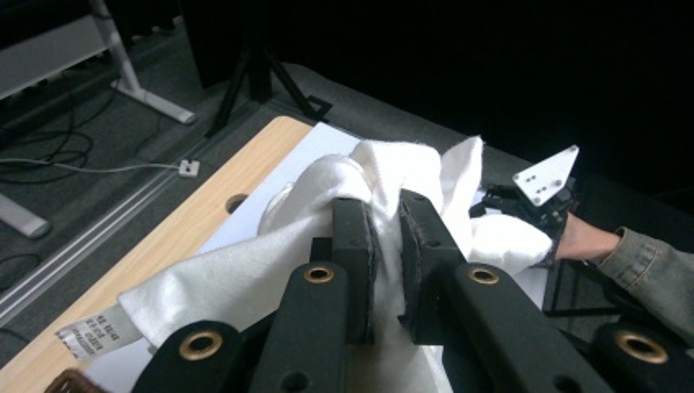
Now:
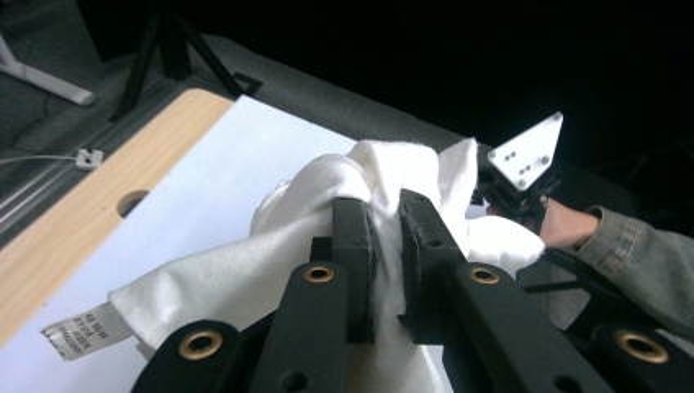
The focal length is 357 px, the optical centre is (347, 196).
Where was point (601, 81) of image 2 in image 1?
[674, 106]
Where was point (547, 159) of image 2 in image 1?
[560, 182]
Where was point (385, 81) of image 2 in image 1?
[446, 104]
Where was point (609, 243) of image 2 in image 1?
[628, 259]
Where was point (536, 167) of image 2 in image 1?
[551, 188]
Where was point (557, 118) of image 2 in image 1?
[573, 150]
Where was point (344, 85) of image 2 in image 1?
[407, 108]
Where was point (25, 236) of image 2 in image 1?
[166, 222]
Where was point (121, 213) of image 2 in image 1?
[228, 210]
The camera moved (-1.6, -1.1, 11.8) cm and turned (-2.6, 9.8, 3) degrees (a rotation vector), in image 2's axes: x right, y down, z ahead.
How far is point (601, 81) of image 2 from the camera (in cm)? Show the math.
Match in image 1: (674, 106)
Lens distortion: small
Corrected for the turn = (674, 106) rotated by (2.6, -9.8, -3) degrees = (575, 87)
Parallax in x = 575 - 601 = -26 px
Pixels from centre = 575 - 347 = 228 px
Depth = (focal length × move right - pixels from centre × move ahead) / parallax = (357 × (-1.6) - 228 × 11.8) / (-26) = (-571.2 - 2690.4) / (-26) = -3261.6 / (-26) = 125.4 cm
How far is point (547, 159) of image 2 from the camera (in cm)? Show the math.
Match in image 1: (560, 182)
Lens distortion: small
Corrected for the turn = (560, 182) rotated by (2.6, -9.8, -3) degrees = (483, 159)
Parallax in x = 483 - 547 = -64 px
Pixels from centre = 483 - 347 = 136 px
Depth = (focal length × move right - pixels from centre × move ahead) / parallax = (357 × (-1.6) - 136 × 11.8) / (-64) = (-571.2 - 1604.8) / (-64) = -2176 / (-64) = 34.0 cm
